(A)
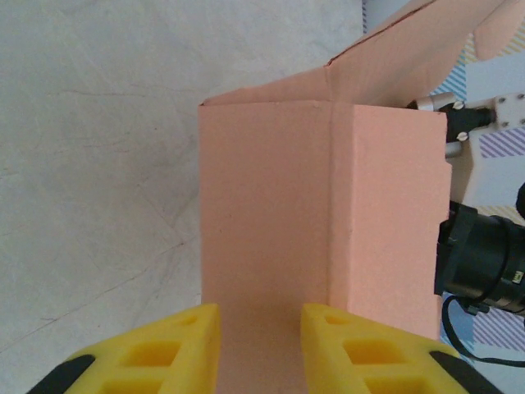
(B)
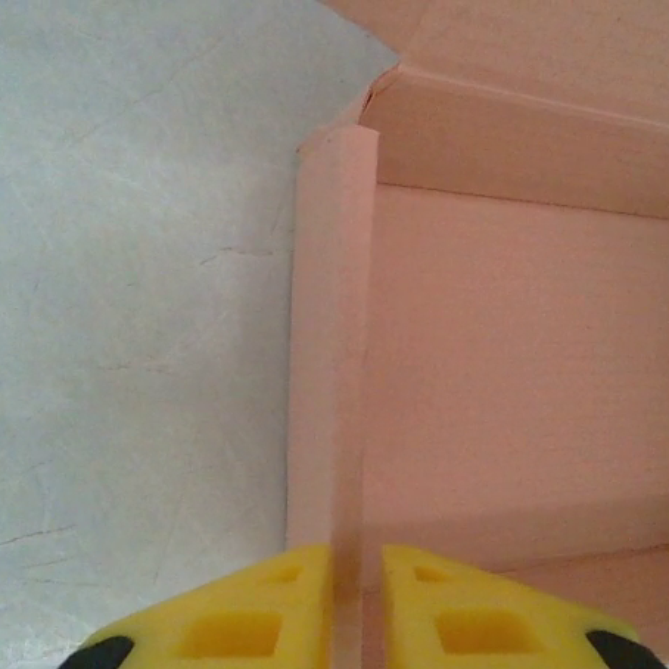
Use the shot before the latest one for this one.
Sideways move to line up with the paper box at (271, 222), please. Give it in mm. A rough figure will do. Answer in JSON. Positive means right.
{"right_mm": 3}
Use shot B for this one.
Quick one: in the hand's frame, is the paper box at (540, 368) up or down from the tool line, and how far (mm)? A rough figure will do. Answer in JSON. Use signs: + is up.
{"up_mm": 4}
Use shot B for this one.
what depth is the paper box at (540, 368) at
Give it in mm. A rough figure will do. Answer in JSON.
{"value_mm": 149}
